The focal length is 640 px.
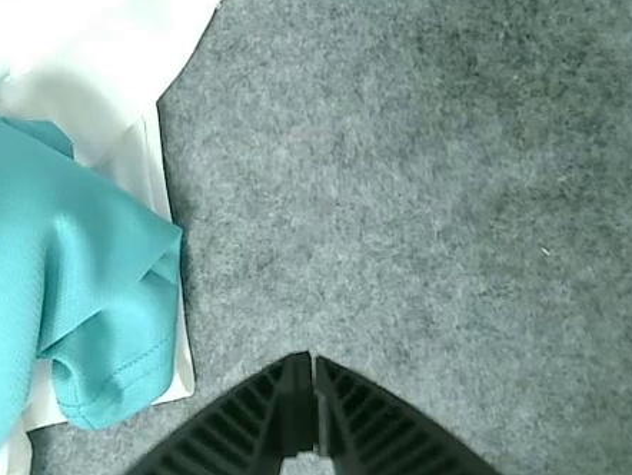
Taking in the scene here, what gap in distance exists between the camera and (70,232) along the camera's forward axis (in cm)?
20.0

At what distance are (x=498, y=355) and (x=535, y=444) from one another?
1.52 inches

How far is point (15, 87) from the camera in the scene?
9.21 inches

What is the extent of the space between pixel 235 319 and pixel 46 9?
12.4cm

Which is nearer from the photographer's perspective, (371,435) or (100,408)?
(371,435)

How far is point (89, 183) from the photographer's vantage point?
8.25 inches

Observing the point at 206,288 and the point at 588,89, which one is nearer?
the point at 588,89

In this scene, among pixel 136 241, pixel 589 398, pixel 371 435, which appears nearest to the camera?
pixel 371 435

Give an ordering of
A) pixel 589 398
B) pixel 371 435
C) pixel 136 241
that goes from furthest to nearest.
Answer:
pixel 589 398 > pixel 136 241 > pixel 371 435

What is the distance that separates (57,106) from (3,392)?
100mm

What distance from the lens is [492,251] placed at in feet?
0.785

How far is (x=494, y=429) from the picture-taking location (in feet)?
0.809

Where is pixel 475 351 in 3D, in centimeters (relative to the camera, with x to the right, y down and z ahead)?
(6.1, 4.4, 24.4)

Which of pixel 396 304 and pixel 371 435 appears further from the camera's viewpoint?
pixel 396 304

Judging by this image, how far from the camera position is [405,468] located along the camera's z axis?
0.092 meters

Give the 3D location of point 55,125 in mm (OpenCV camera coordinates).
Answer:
(-91, -39, 233)

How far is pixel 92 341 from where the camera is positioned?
8.98 inches

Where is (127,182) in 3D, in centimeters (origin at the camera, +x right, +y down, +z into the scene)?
(-6.9, -2.0, 24.5)

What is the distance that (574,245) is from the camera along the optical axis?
0.773ft

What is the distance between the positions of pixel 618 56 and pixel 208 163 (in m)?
0.153

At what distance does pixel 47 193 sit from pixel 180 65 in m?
0.072

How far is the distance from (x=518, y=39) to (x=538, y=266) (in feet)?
0.271

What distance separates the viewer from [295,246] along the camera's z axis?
247 millimetres
